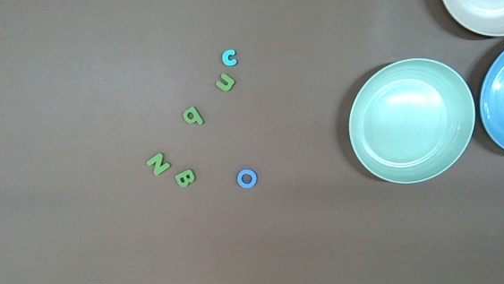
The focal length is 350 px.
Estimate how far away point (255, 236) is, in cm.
62.7
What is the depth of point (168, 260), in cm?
64.2
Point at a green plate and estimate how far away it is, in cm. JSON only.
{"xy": [412, 116], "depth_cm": 56.9}
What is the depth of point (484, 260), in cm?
61.9
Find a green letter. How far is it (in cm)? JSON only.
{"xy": [155, 161], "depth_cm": 60.4}
